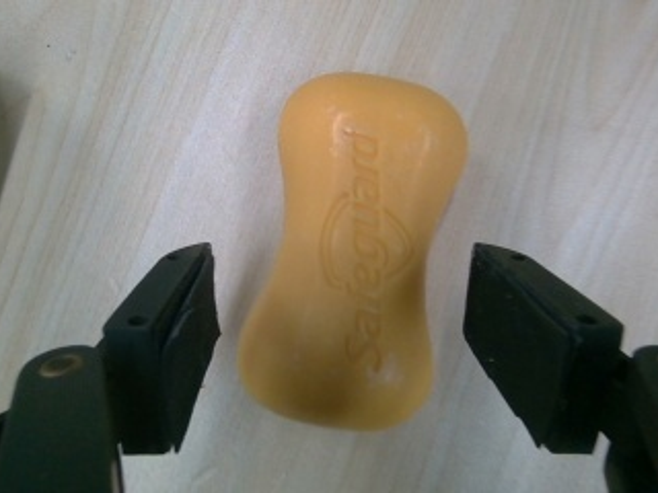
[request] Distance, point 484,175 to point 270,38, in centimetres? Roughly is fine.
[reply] ~8 centimetres.
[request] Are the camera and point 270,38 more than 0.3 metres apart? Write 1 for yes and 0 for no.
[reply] 0
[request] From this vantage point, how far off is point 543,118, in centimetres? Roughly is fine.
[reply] ~15 centimetres.
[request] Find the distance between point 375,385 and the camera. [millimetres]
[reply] ~111 millimetres.
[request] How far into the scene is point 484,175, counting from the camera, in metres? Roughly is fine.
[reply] ~0.14 metres.
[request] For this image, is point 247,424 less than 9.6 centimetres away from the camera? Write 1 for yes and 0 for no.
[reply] 0
